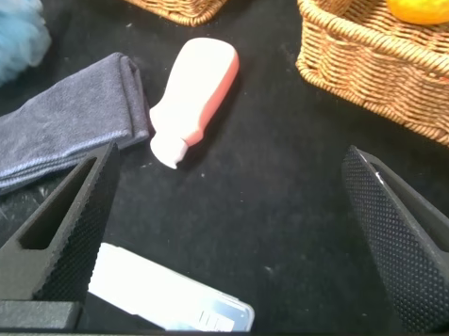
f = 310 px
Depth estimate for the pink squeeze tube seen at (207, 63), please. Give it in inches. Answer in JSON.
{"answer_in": 10.1}
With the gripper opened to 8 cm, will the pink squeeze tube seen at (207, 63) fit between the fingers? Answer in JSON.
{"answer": true}
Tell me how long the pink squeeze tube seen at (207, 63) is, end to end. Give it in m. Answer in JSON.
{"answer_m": 0.114}
